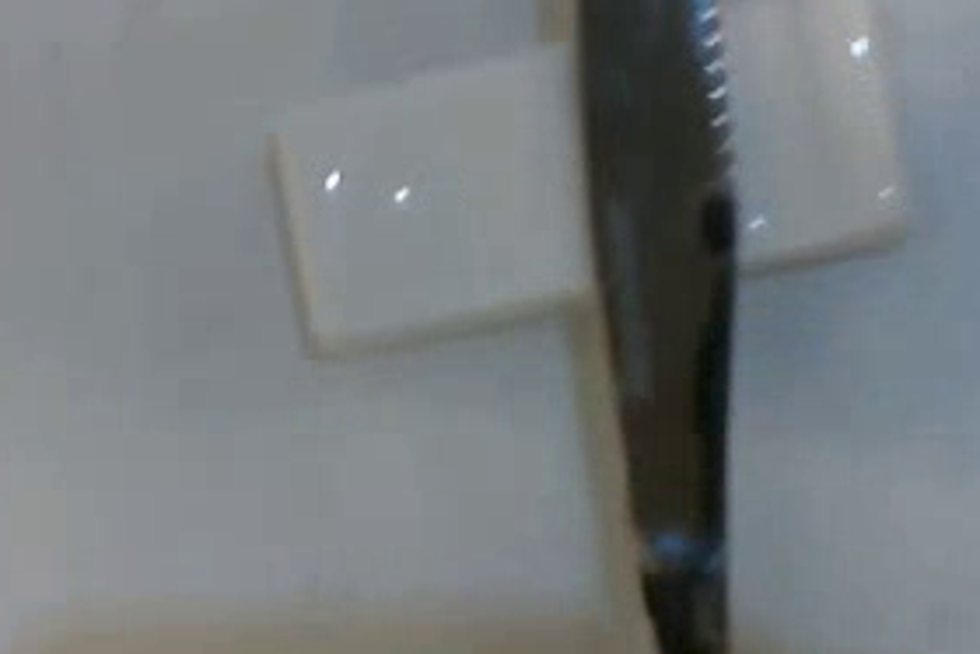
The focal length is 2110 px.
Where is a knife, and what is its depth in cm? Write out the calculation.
Location: (649, 26)
Endpoints: (606, 338), (728, 329)
Size in the image = √((728 - 606)² + (338 - 329)²) = 122 px
Actual size ≈ 1.5 cm
Distance from the camera = focal length × actual size / size in the image = 2110 × 1.5 / 122 = 25.9 cm
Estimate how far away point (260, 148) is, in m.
0.278
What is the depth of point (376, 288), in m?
0.264
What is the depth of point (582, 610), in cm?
26.8
